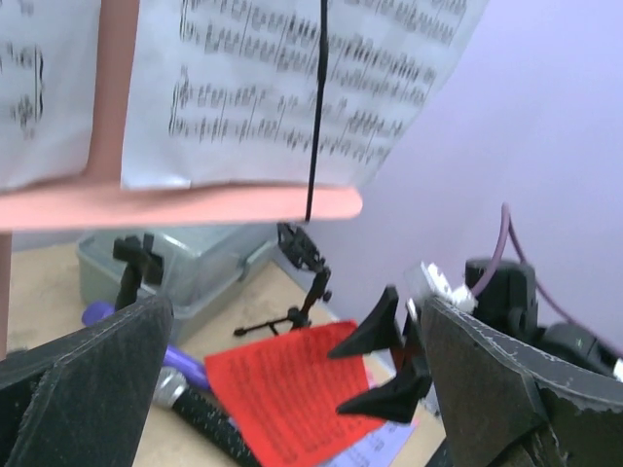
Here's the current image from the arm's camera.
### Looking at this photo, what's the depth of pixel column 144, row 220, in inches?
I'd say 7.8 inches.

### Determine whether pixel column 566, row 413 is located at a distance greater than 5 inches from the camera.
No.

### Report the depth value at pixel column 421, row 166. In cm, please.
Close to 80.1 centimetres.

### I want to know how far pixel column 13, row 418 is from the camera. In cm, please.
Somewhere near 7.0 centimetres.

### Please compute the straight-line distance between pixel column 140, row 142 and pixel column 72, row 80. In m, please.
Roughly 0.034 metres.

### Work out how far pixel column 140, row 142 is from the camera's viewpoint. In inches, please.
The depth is 7.2 inches.

